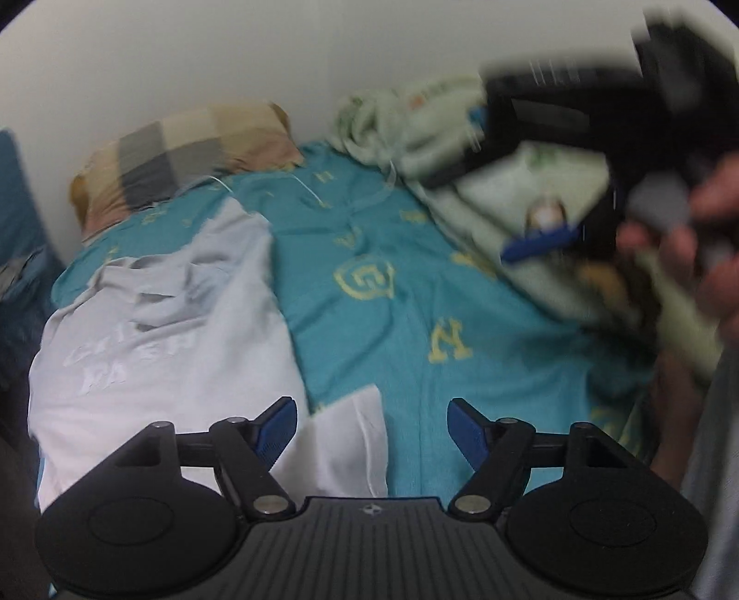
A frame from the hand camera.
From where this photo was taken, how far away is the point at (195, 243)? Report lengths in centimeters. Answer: 45.4
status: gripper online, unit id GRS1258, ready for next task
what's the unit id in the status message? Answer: it's GRS1258
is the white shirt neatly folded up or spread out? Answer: it's spread out loosely, with some wrinkles and bunched-up parts.
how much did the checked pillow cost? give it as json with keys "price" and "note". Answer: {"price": null, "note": "can't tell the price from the photo"}
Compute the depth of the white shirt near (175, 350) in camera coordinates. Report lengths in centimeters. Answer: 32.1
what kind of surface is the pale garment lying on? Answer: it's lying on what looks like a bed with a teal sheet that has yellow markings.
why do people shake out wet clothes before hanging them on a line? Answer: it helps get rid of wrinkles so they dry smoother.
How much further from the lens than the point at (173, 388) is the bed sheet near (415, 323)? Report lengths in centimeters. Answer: 6.9
